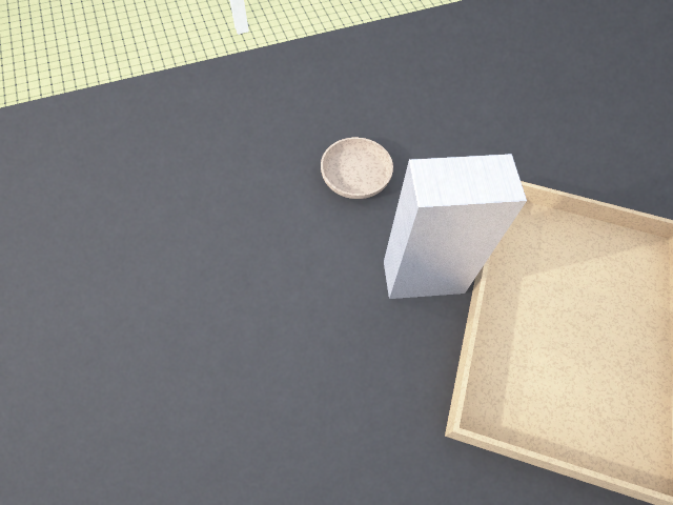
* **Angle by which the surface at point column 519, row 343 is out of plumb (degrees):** 90 deg
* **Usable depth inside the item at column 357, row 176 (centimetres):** 1.3 centimeters
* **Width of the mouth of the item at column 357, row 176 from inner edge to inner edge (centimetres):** 7.6 centimeters
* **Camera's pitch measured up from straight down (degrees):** 28 deg
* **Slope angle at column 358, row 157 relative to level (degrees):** 0 deg
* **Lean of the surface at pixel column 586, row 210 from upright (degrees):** 1 deg
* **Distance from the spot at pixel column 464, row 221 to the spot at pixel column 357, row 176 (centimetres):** 21.0 centimeters
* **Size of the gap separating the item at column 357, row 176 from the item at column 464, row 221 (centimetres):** 7.4 centimeters
